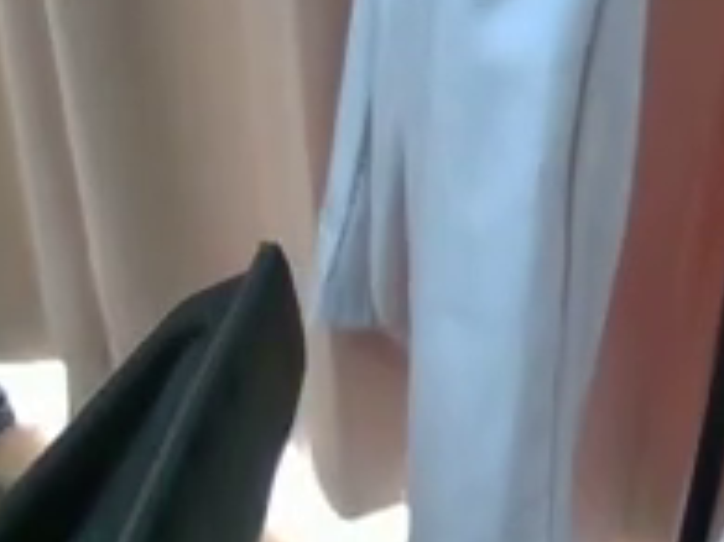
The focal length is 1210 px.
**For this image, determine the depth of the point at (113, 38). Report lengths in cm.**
87.1 centimeters

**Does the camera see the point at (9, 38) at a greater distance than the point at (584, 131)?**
yes

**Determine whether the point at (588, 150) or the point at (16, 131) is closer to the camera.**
the point at (588, 150)

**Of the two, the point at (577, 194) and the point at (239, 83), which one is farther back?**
the point at (239, 83)

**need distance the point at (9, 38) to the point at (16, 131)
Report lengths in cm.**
8.7 centimeters

